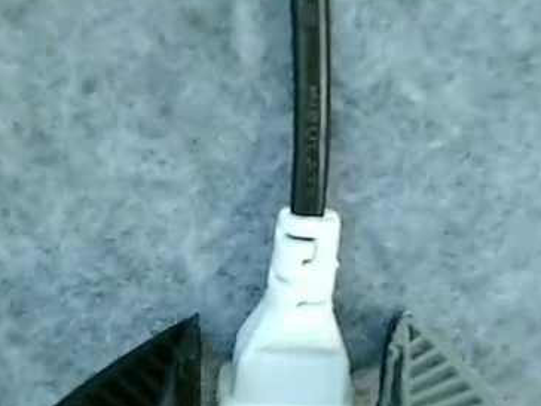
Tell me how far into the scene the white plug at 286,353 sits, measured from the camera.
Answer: 10.9 centimeters
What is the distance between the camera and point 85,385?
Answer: 10.1 centimeters
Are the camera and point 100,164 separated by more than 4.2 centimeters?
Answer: yes
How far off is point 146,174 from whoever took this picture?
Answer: 10.6 centimeters
